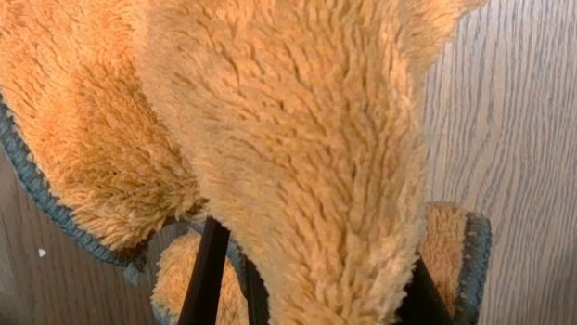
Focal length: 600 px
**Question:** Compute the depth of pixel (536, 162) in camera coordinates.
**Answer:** 49.9 cm

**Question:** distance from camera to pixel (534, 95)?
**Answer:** 47.8 cm

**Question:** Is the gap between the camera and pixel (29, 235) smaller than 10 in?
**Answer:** No

